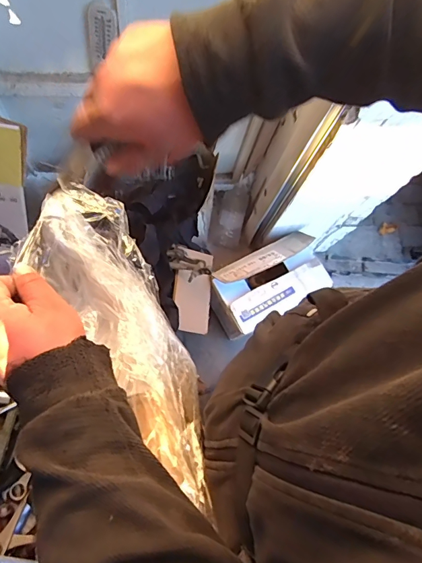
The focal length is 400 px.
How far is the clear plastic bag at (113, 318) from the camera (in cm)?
46.8
